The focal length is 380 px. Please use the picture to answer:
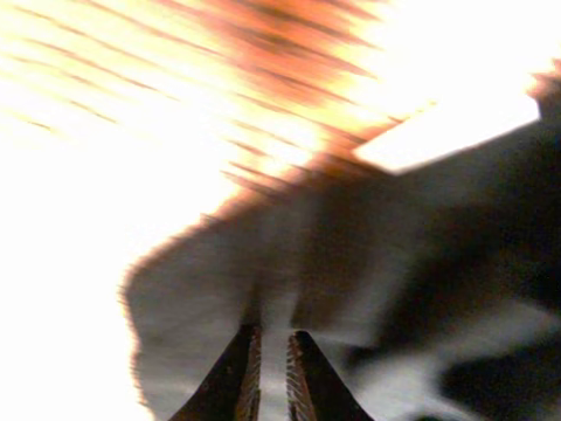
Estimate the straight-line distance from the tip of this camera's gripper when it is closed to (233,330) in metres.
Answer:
0.019

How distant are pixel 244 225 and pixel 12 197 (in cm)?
5.6

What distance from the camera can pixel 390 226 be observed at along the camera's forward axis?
0.084 m

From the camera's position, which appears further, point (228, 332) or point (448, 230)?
point (228, 332)

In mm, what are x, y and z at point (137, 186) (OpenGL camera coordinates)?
(-32, 5, -84)

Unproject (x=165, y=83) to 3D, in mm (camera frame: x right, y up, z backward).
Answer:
(-21, 23, -70)

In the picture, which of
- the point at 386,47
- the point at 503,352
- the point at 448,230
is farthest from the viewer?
the point at 503,352

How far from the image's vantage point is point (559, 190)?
7.6 cm

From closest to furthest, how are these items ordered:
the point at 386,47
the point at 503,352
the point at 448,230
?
the point at 386,47 < the point at 448,230 < the point at 503,352

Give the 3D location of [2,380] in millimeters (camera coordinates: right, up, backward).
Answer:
(-107, -65, -143)

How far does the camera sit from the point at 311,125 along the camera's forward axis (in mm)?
73

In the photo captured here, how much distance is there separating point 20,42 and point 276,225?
0.196 ft

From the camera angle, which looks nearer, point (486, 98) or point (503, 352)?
point (486, 98)

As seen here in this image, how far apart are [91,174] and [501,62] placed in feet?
0.272

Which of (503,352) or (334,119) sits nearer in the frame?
(334,119)

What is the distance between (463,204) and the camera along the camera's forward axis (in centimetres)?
7.9

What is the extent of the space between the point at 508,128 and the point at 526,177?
12 mm

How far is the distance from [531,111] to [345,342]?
0.073 m

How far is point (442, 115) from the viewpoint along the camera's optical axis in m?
0.069

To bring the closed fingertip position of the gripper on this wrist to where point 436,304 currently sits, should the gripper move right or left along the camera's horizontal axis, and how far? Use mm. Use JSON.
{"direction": "right", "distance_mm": 42}

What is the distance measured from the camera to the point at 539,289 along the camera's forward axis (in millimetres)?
90

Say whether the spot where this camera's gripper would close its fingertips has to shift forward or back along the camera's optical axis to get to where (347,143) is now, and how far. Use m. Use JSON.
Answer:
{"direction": "back", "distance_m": 0.021}

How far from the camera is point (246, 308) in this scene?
103 millimetres

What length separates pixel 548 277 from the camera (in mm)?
88

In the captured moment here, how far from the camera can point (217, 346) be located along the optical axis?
116 mm

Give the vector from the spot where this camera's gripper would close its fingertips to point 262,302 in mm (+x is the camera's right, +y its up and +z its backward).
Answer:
(-3, 10, -6)
